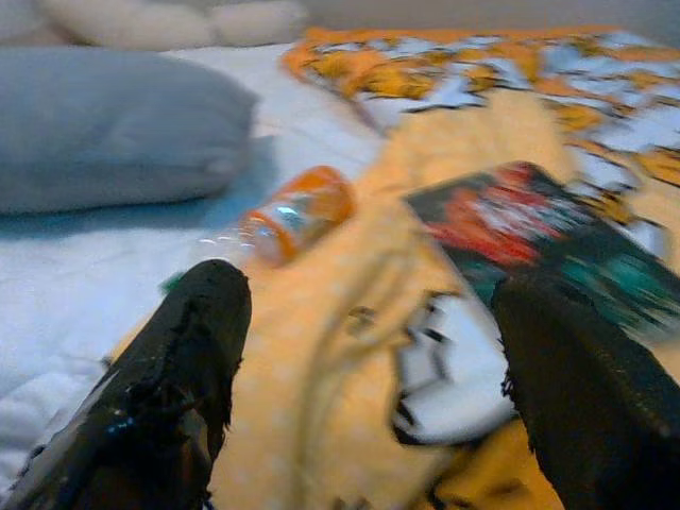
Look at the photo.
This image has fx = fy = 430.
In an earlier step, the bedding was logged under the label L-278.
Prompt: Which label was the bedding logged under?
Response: The bedding was logged under the label L-278.

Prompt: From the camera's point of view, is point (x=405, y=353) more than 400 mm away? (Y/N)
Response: N

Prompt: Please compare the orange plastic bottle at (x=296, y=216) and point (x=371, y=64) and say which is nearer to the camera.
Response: the orange plastic bottle at (x=296, y=216)

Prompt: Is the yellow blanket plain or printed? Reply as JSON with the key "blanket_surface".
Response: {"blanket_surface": "printed"}

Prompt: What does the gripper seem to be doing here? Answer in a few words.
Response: Reaching toward items on a bed

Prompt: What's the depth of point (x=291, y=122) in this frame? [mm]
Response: ~710 mm

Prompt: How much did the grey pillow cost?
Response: The photo can't show what the pillow cost, so I can't tell.

